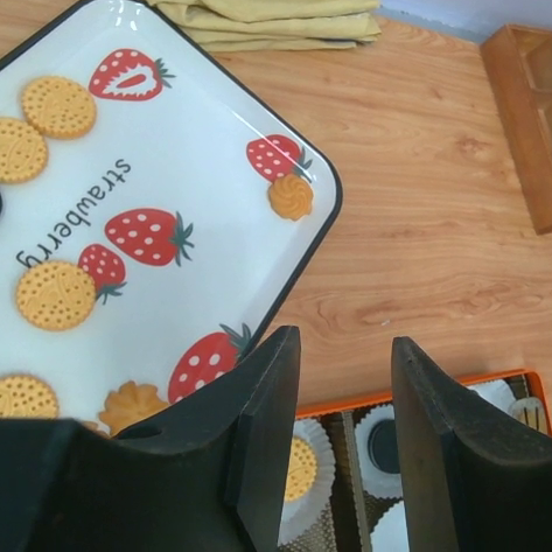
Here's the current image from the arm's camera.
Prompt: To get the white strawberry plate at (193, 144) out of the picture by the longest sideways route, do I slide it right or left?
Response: right

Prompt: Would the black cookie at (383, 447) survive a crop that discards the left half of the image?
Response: yes

